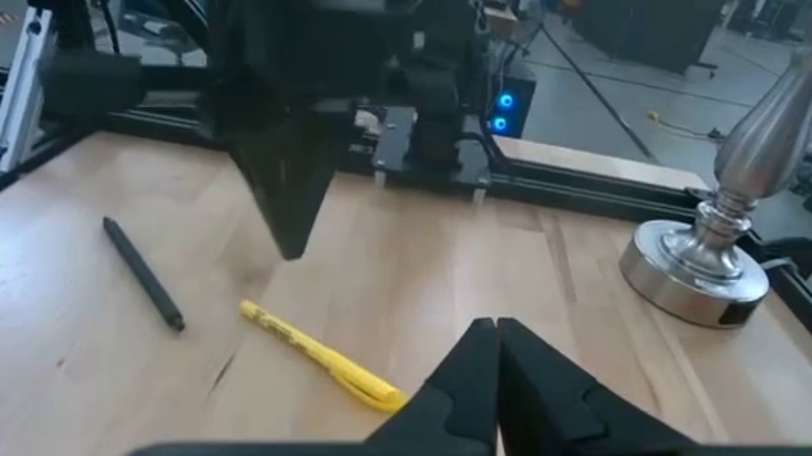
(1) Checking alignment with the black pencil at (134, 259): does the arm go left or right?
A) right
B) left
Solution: B
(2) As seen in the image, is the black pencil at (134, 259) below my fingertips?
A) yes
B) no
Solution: B
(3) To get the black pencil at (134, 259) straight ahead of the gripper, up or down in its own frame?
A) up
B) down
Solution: B
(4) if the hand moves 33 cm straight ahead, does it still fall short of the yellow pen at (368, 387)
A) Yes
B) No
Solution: B
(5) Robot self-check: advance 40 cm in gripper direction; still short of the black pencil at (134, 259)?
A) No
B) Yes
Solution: A
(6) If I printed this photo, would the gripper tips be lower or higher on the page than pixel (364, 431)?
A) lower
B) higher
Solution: B
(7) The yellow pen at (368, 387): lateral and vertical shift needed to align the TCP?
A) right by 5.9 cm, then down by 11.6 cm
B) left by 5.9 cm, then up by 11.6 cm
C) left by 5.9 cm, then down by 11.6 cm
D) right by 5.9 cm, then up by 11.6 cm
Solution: C
